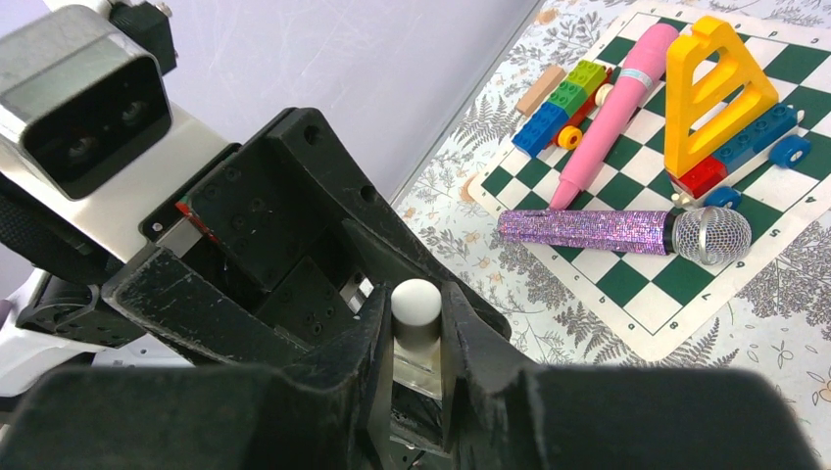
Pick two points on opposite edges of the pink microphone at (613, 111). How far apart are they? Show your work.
Actual size ≈ 23.4 cm
Edges: (552, 208), (670, 25)
Size in pixels = sqrt((670 - 552)^2 + (208 - 25)^2) = 218 px
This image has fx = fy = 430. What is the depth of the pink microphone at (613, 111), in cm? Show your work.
Distance from the camera = focal length * actual size / size in pixels = 430 * 23.4 / 218 = 46.2 cm
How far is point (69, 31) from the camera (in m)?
0.110
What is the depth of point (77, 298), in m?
0.232
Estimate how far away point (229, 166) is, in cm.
15.2
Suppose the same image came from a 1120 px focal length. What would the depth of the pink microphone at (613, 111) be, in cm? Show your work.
Distance from the camera = focal length * actual size / size in pixels = 1120 * 23.4 / 218 = 120.2 cm
